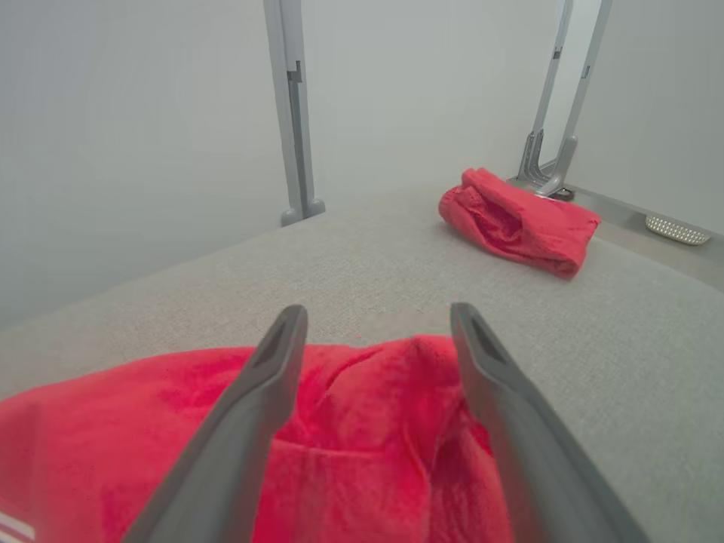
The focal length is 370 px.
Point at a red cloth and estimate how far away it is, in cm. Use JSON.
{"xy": [531, 228], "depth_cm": 35.5}
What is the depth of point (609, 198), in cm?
118.7
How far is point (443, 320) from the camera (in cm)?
30.4
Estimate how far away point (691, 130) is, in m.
0.972
